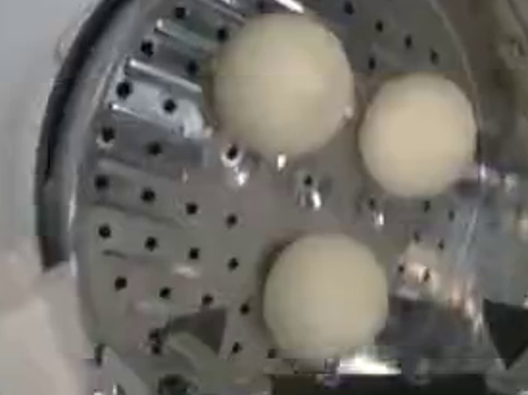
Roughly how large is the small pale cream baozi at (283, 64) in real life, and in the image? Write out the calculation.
Real size: about 7.0 cm
Edges: (283, 14), (283, 154)
Size in pixels = 154 - 14 = 140 px
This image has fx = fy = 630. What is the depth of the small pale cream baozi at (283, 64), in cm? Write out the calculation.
Distance = focal length * real size / size in pixels = 630 * 7.0 / 140 = 31.5 cm
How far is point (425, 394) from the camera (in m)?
0.13
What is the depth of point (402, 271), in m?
0.41
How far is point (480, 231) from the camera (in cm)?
42.6
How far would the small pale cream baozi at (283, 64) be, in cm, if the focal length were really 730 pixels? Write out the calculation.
Distance = focal length * real size / size in pixels = 730 * 7.0 / 140 = 36.5 cm
